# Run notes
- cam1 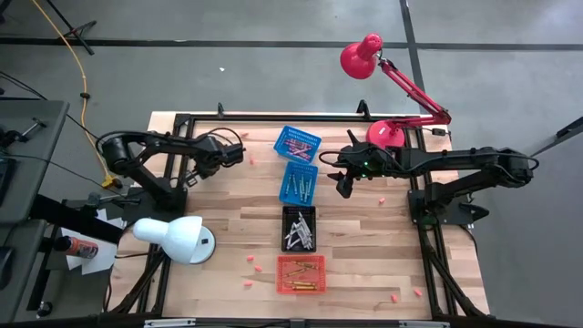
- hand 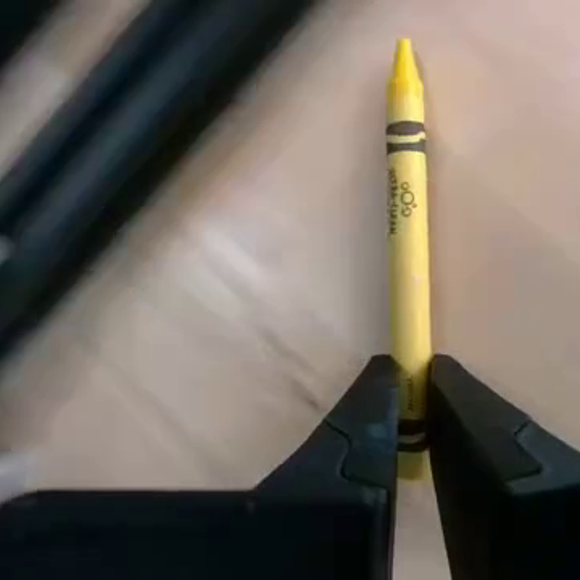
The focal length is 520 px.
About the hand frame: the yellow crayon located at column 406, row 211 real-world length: 9.0 cm
